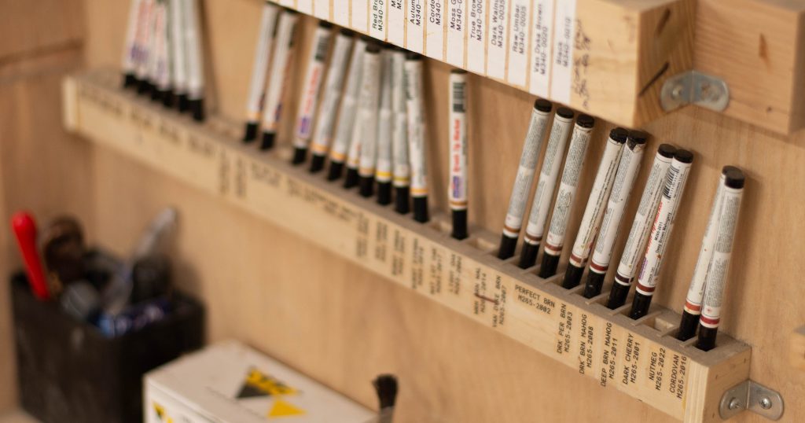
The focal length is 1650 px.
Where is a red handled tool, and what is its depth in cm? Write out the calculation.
Location: (30, 253)
Opposite edges: (19, 212), (42, 299)
Span in pixels = √((42 - 19)² + (299 - 212)²) = 90 px
Real span ≈ 8.9 cm
Depth = focal length · real span / span in pixels = 1650 · 8.9 / 90 = 163.2 cm
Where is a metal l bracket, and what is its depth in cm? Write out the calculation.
Location: (694, 91)
Opposite edges: (660, 91), (729, 92)
Span in pixels = √((729 - 660)² + (92 - 91)²) = 69 px
Real span ≈ 4.6 cm
Depth = focal length · real span / span in pixels = 1650 · 4.6 / 69 = 110.0 cm
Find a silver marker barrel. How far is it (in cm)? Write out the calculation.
Location: (720, 259)
Opposite edges: (704, 350), (736, 169)
Span in pixels = √((736 - 704)² + (350 - 169)²) = 184 px
Real span ≈ 13.1 cm
Depth = focal length · real span / span in pixels = 1650 · 13.1 / 184 = 117.5 cm
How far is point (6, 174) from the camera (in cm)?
165.1
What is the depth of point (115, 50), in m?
1.673
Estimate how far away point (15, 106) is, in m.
1.641
